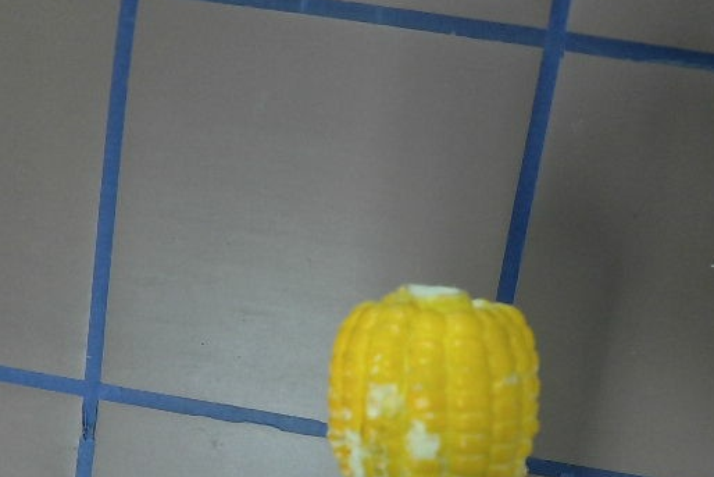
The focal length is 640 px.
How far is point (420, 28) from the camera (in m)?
0.353
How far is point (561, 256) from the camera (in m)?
0.362
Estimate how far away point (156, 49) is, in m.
0.364
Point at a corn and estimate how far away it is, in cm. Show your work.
Location: (435, 366)
Edges: (340, 463), (524, 468)
Apparent span = sqrt((524 - 340)**2 + (468 - 463)**2) = 184 px
Actual span ~ 4.2 cm
Depth = focal length * actual span / apparent span = 640 * 4.2 / 184 = 14.6 cm
